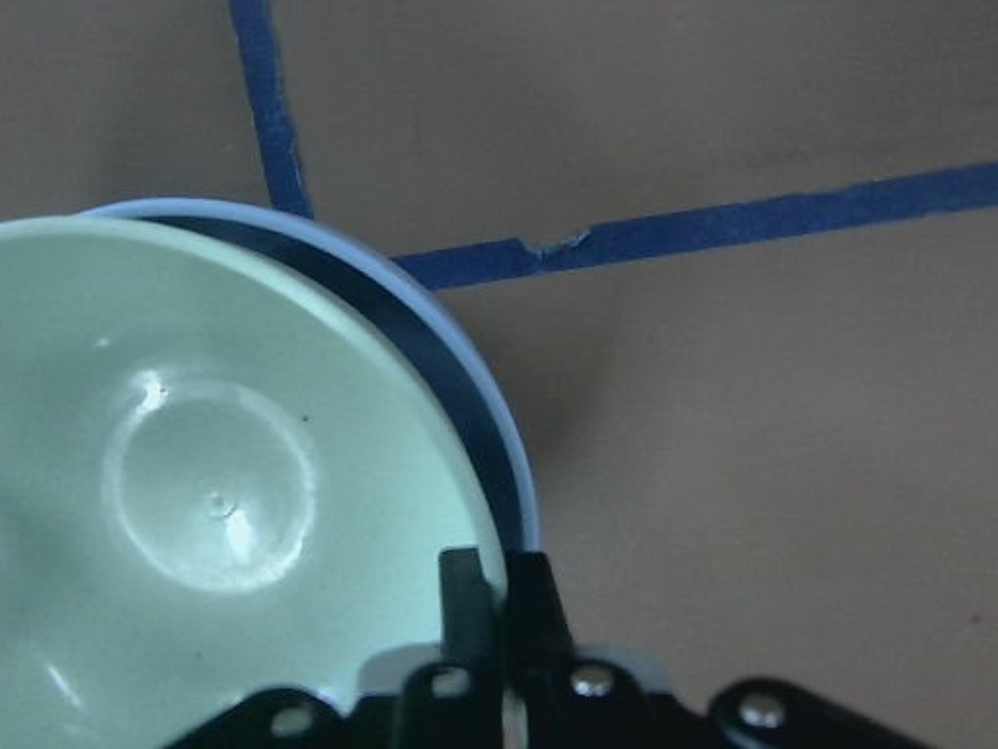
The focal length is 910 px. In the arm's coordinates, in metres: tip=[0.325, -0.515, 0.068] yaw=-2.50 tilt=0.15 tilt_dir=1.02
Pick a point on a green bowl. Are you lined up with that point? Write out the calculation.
Green bowl: at (125, 484)
Spot straight below the gripper: (504, 525)
Gap right in the image ≈ -0.085 m
Gap up in the image ≈ 0.006 m
Image right, in the arm's axes = (cos(yaw), sin(yaw)) = (cos(-2.50), sin(-2.50)) = (-0.801, -0.598)
Image up, in the arm's axes = (-sin(yaw), cos(yaw)) = (0.598, -0.801)
Move = gap right × image right + gap up × image up = -0.085 × (-0.801, -0.598) + 0.006 × (0.598, -0.801) = (0.072, 0.046) m
Target = tip + move = (0.325, -0.515) + (0.072, 0.046) = (0.397, -0.469) m
Distance to move = √(0.072² + 0.046²) = 0.085 m
Lined up (within 0.02 m)? 0.085 ≥ 0.02, so no
